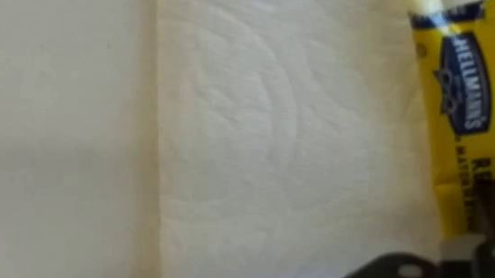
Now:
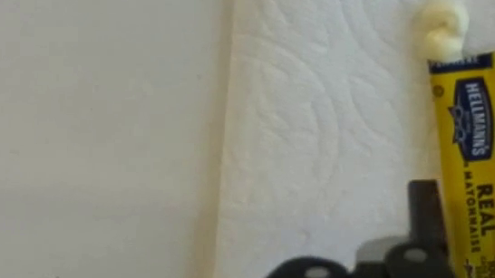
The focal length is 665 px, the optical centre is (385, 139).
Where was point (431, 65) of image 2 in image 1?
[412, 18]
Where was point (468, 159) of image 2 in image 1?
[460, 133]
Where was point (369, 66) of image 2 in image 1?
[328, 25]
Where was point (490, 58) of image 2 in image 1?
[480, 7]
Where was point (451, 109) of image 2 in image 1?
[438, 73]
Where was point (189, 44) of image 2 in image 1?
[103, 10]
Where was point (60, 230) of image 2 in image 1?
out of view
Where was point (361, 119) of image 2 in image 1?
[322, 92]
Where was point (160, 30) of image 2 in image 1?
out of view
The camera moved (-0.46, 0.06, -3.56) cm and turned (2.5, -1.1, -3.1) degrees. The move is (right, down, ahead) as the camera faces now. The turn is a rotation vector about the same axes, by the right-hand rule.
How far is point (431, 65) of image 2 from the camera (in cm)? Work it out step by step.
In image 1: (412, 18)
Lens distortion: small
Corrected for the turn = (412, 18) rotated by (-2.5, 1.1, 3.1) degrees = (430, 50)
Shift in y = 50 − 65 = -15 px
Pixels from centre = 50 − 139 = -89 px
Depth = (focal length × move down − pixels from centre × move ahead) ÷ shift = (665 × 0.06 − (-89) × (-3.56)) ÷ (-15) = (39.9 − 316.84) ÷ (-15) = -276.94 ÷ (-15) = 18.5 cm
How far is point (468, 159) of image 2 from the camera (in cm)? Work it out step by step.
In image 1: (460, 133)
Lens distortion: small
Corrected for the turn = (460, 133) rotated by (-2.5, 1.1, 3.1) degrees = (472, 166)
Shift in y = 166 − 159 = 7 px, too small to triangulate
Depth ≈ 19.6 cm
